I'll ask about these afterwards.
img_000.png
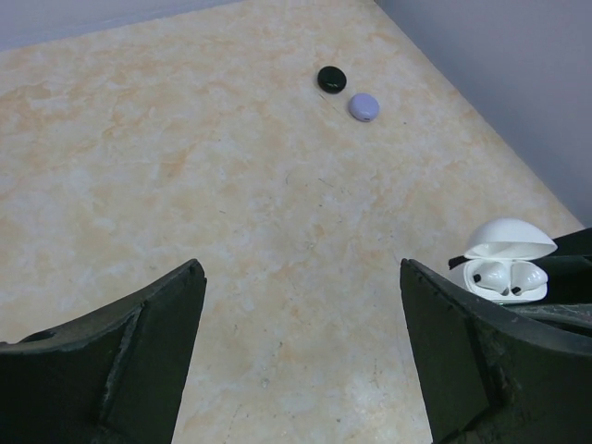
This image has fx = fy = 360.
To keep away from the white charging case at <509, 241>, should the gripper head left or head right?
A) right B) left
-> B
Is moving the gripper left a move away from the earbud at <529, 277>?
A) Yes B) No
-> A
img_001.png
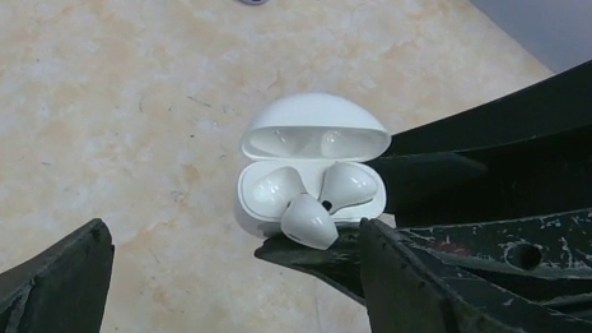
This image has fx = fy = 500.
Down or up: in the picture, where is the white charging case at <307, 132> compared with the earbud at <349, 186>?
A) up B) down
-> A
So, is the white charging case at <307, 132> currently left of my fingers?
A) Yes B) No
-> B
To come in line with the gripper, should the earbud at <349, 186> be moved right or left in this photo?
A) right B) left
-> B
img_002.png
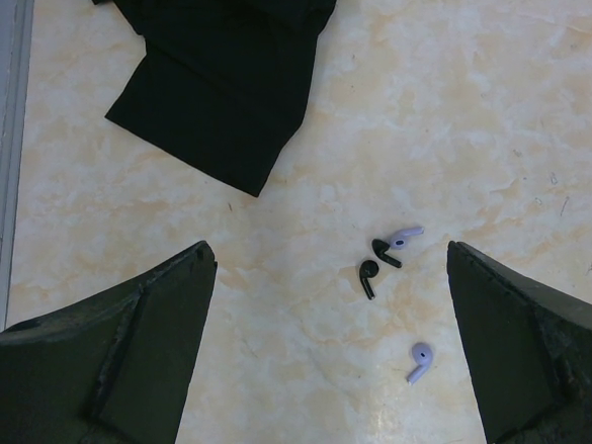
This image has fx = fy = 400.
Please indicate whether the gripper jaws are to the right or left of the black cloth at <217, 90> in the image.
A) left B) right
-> B
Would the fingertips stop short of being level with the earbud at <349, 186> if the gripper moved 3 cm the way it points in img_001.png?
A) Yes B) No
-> B
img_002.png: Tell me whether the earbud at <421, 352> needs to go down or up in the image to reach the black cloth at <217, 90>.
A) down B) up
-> B
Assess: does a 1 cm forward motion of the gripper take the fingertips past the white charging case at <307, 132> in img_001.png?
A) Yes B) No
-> B
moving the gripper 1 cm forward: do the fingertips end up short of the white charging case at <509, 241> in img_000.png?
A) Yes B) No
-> A
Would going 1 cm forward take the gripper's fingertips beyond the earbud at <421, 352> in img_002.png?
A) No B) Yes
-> A
